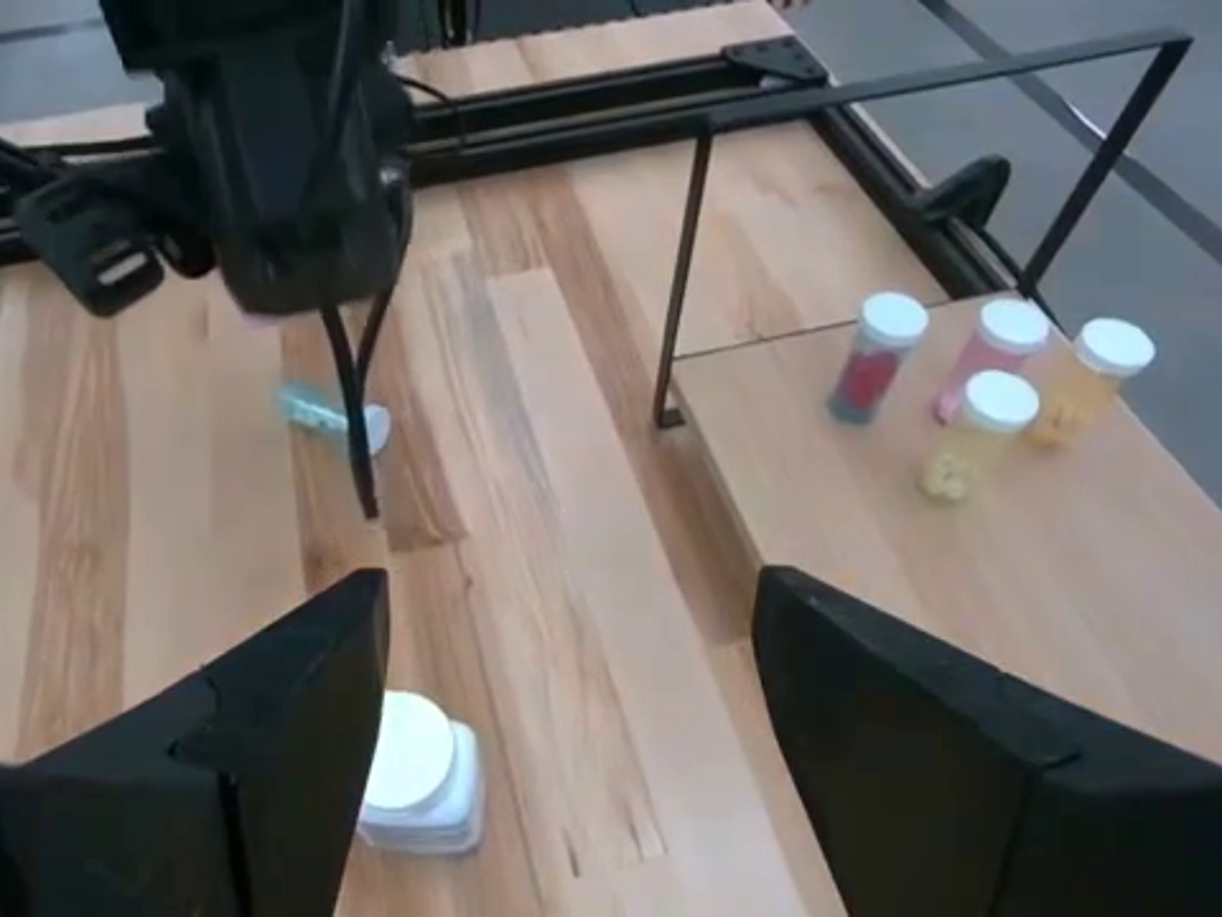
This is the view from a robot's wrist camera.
### What width must the gripper clear to close on the white cap located at (x=1001, y=396)?
A) 26 mm B) 37 mm
A) 26 mm

### Give me the range from the camera to the pink bottle located at (x=1011, y=329).
A) 337 mm B) 650 mm
A) 337 mm

### Compute the depth of the white cap located at (x=1001, y=396) in camera coordinates.
A) 318 mm B) 605 mm
A) 318 mm

